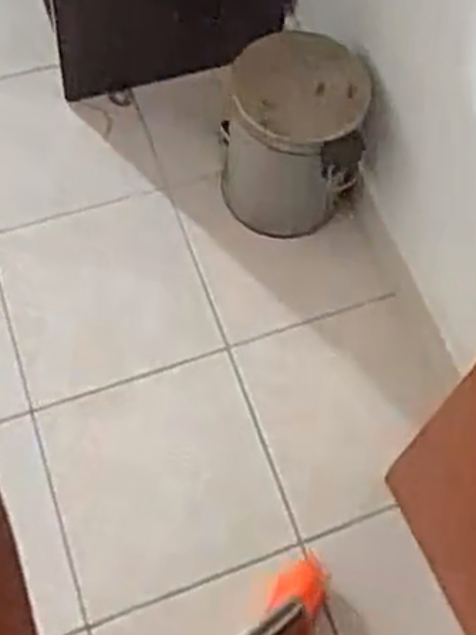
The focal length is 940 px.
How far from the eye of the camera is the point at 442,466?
1306 millimetres

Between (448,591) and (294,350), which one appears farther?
(294,350)

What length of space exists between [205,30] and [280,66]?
0.421 ft

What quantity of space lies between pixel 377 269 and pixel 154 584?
558mm

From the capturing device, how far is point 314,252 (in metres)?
1.533

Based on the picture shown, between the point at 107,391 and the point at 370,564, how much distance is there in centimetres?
44.2

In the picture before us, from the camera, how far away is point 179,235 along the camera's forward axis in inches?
60.21

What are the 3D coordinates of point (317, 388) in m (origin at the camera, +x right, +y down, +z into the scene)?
(0.120, 0.103, 1.444)

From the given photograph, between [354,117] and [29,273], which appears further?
[29,273]

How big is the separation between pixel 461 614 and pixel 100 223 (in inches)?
30.40

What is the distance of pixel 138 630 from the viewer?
128.6 cm

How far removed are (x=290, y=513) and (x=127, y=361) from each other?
1.068ft

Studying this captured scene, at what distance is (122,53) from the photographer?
1529 mm

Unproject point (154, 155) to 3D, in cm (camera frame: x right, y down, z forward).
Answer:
(-14.7, -28.4, 164.3)

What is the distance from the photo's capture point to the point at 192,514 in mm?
1364

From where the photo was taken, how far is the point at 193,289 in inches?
59.20

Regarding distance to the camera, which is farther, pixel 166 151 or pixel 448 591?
pixel 166 151

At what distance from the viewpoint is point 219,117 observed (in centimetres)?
156.9

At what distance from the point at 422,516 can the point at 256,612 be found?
0.833 feet

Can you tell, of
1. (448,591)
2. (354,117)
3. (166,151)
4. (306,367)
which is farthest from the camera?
(166,151)

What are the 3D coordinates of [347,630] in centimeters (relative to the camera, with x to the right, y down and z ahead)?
(14.4, 40.1, 130.5)

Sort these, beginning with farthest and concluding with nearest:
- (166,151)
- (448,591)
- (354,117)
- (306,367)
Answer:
(166,151), (306,367), (448,591), (354,117)

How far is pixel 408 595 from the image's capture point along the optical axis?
1.317 m
